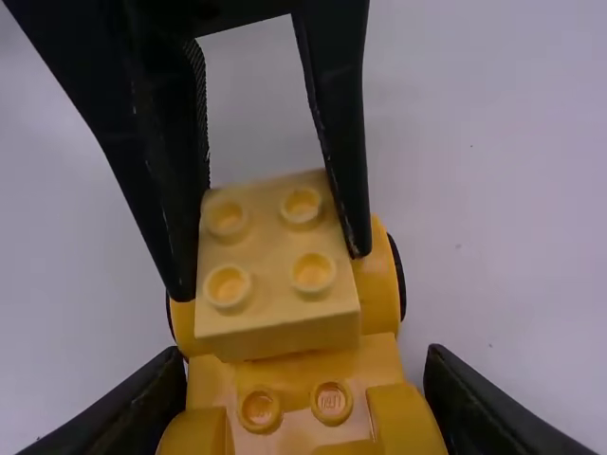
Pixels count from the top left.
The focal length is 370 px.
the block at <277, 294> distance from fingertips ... 3.0cm
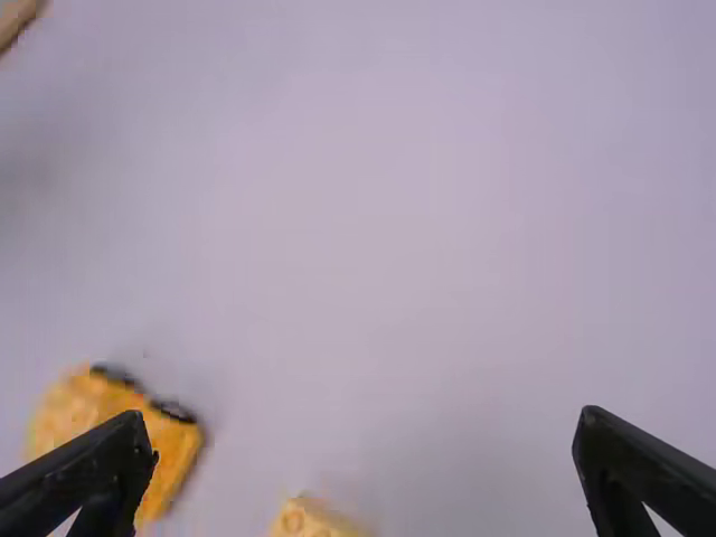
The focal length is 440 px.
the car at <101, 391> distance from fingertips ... 19.3cm
